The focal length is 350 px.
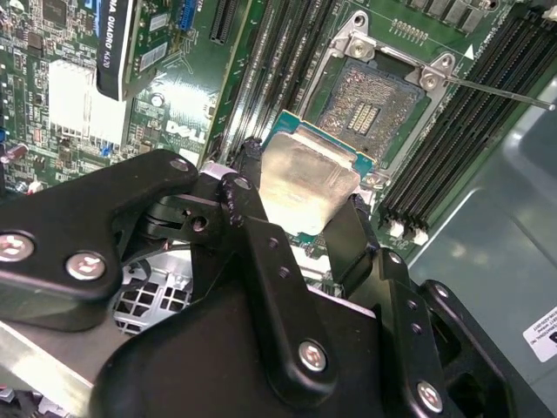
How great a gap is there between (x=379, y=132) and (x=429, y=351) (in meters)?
0.162

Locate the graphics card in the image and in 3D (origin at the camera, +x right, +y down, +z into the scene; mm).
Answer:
(113,48), at (-62, -60, 129)

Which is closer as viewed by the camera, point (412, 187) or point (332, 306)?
point (332, 306)

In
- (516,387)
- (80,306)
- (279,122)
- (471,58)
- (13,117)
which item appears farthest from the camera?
(13,117)

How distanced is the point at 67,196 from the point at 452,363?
10.5cm

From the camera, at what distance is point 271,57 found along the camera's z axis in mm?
193

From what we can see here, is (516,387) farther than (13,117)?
No

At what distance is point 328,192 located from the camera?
0.486ft

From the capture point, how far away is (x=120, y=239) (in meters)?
0.085

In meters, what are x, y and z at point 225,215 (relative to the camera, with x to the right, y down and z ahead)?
(-0.015, 0.002, 0.101)

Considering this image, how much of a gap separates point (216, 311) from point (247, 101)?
6.36 inches

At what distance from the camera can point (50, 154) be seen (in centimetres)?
23.2

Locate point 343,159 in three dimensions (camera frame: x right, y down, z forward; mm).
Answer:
(27, -19, 141)

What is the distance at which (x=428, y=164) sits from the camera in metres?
0.226

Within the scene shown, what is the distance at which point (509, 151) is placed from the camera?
216mm

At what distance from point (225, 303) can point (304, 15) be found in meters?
0.166

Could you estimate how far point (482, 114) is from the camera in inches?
8.14

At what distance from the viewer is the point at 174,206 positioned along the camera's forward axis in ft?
0.323
